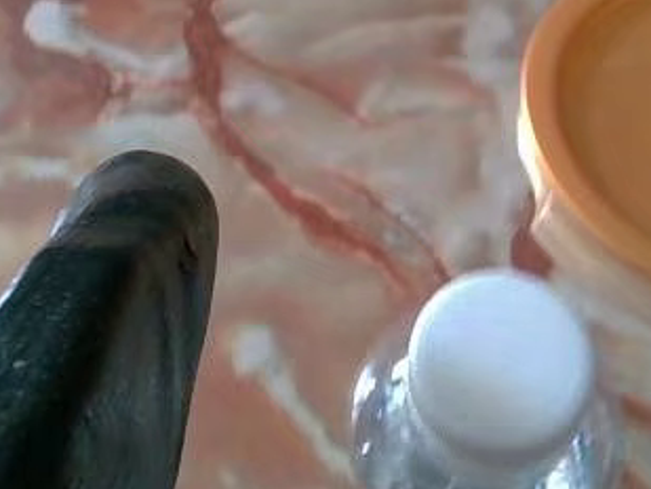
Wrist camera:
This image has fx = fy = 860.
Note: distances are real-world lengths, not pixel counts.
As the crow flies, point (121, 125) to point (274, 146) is 57 mm.
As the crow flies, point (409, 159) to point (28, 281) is 231 mm.
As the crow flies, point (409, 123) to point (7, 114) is 147 mm.
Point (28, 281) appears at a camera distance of 74 mm.
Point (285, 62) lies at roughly 321 mm from the camera.
